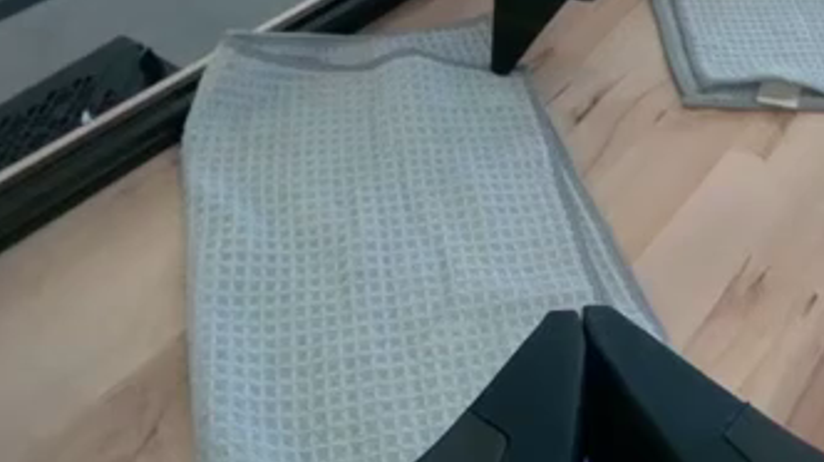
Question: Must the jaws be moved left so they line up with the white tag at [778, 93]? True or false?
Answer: False

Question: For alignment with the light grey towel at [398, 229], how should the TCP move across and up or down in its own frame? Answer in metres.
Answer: You'd move 0.063 metres left and 0.093 metres down.

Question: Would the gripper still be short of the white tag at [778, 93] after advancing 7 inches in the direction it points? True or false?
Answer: True

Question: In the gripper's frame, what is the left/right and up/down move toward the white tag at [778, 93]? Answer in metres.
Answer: You'd move 0.161 metres right and 0.051 metres down.

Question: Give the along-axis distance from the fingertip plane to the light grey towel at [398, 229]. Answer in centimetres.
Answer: Roughly 27.6 centimetres ahead of the tips.

